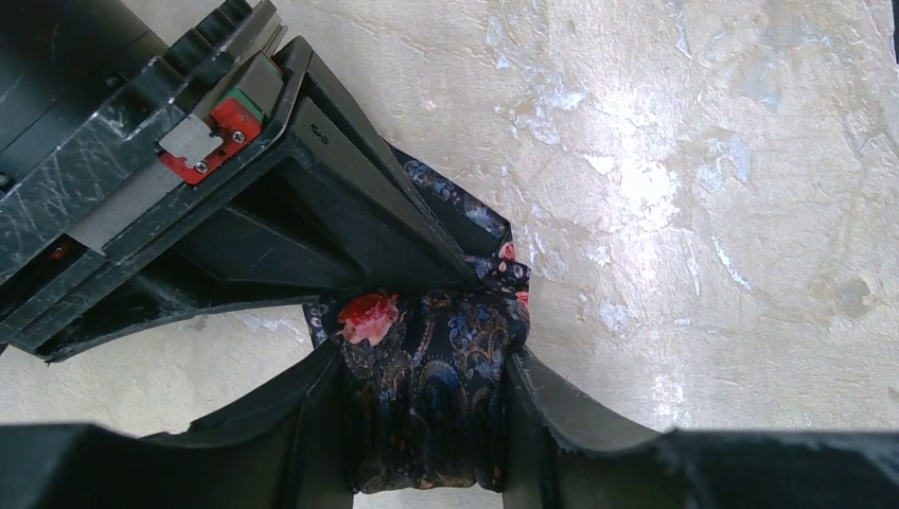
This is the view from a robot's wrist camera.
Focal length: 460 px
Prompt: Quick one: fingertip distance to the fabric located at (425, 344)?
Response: 0.023 meters

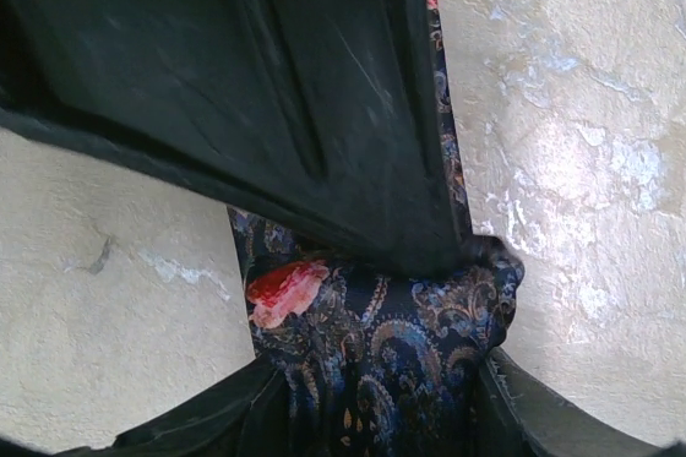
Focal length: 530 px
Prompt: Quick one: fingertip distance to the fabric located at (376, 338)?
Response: 0.043 meters

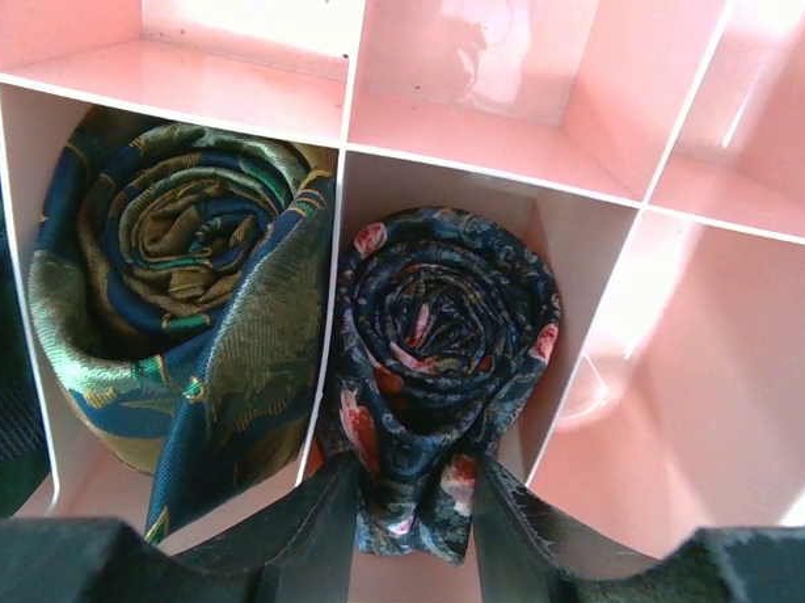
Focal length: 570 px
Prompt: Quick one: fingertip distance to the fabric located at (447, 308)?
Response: 0.040 meters

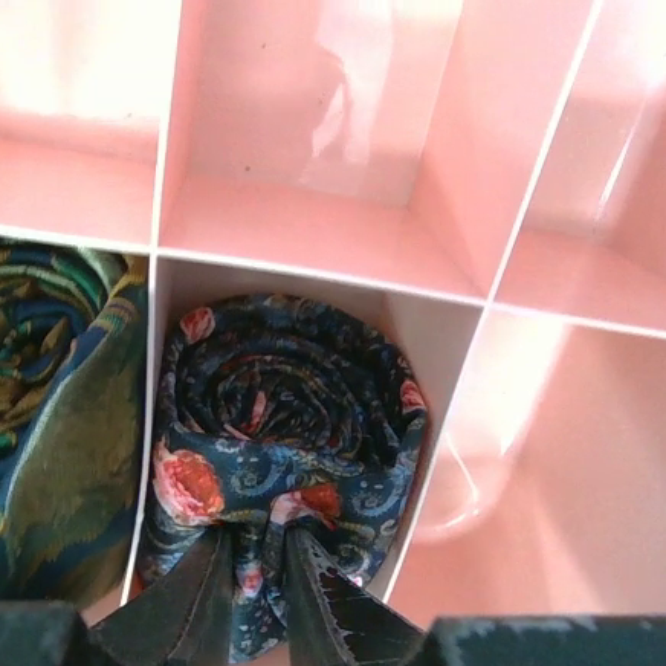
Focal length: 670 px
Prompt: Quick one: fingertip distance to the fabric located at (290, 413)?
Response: 0.029 meters

